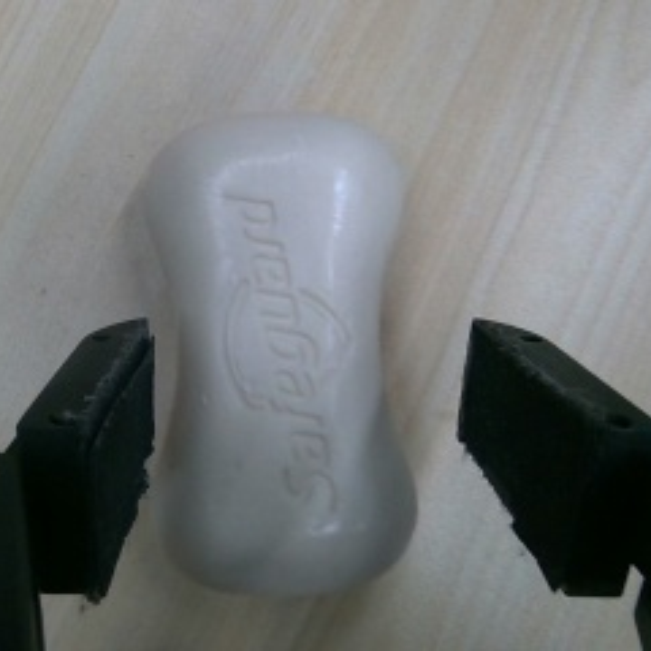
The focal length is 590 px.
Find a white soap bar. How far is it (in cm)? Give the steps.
Location: (288, 353)
Opposite edges: (270, 118), (290, 595)
Apparent size = √((290 − 270)² + (595 − 118)²) = 477 px
Physical size ≈ 9.1 cm
Distance from the camera = focal length × physical size ÷ apparent size = 590 × 9.1 ÷ 477 = 11.3 cm
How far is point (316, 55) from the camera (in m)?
0.14
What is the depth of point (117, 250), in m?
0.14
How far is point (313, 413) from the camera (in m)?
0.11
